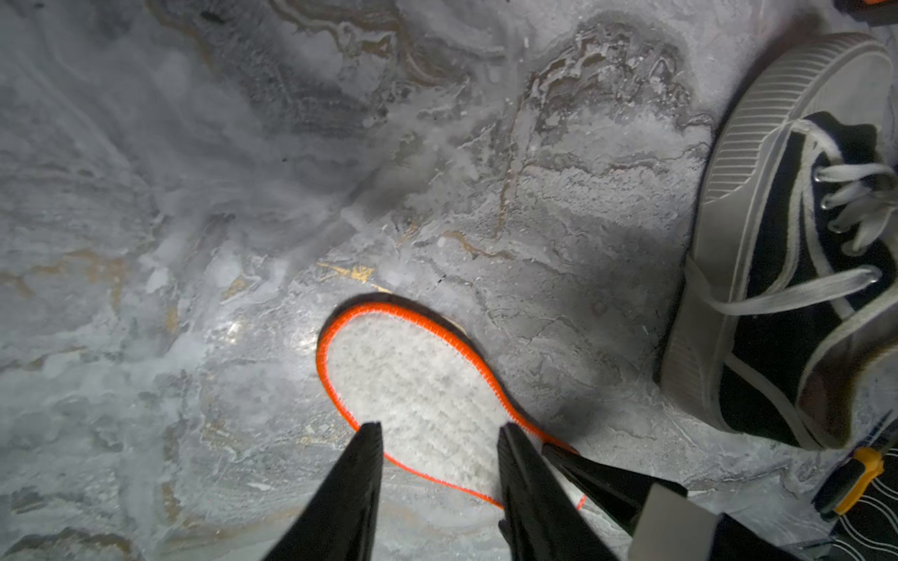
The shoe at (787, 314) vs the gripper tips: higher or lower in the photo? higher
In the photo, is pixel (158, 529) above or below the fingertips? below
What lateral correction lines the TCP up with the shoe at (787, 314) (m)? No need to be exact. right 0.20
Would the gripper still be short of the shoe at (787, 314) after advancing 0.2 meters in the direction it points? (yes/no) no
